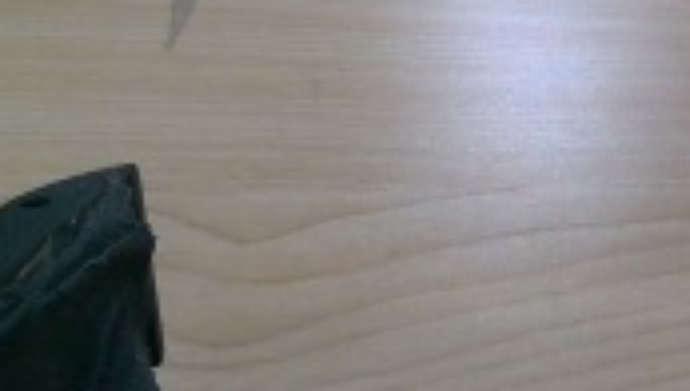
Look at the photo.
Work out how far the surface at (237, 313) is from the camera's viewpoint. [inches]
6.3
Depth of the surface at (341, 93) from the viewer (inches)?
8.3
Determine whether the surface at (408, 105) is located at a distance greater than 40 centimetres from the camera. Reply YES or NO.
NO
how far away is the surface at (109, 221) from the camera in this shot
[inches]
3.3
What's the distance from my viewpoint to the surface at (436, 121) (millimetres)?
203
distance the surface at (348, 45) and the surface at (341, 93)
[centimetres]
2.1
